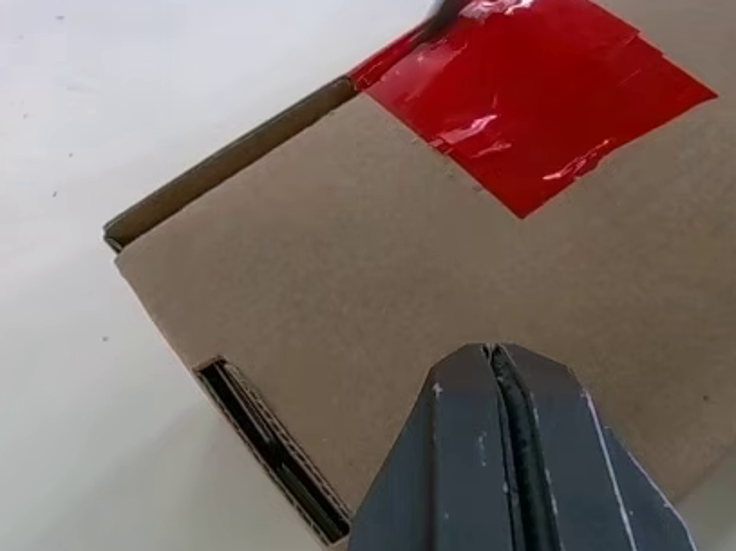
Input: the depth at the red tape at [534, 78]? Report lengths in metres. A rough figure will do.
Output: 0.14 m
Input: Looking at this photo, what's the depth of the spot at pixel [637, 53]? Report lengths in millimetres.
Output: 136 mm
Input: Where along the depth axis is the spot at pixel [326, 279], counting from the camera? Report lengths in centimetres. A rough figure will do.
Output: 12 cm
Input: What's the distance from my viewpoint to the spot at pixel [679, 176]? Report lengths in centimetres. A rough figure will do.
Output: 12 cm
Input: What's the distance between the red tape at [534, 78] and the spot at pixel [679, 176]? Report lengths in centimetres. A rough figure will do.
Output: 3 cm
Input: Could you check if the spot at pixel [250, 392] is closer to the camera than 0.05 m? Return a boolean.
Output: False
